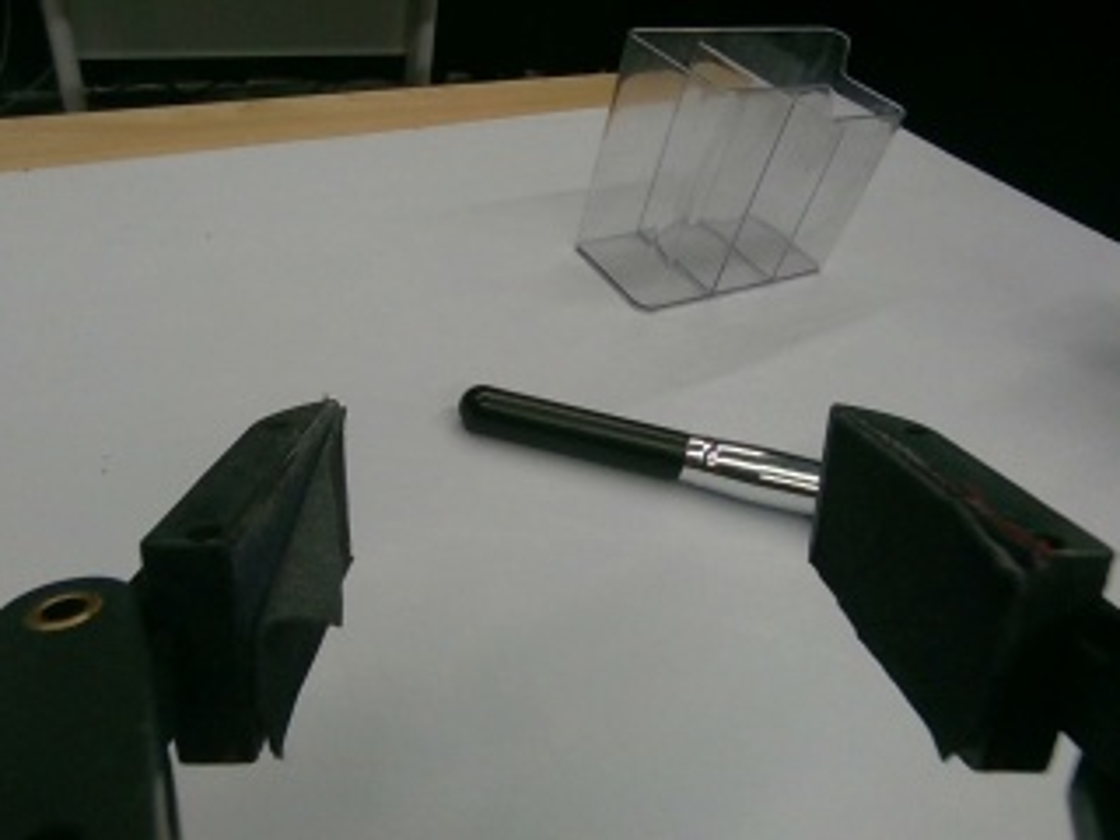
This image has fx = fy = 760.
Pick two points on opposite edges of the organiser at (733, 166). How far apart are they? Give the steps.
Actual size: about 13.2 cm
Edges: (593, 169), (873, 169)
Apparent size = 873 - 593 = 280 px
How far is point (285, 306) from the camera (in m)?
0.302
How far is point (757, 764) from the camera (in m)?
0.200
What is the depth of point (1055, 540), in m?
0.068
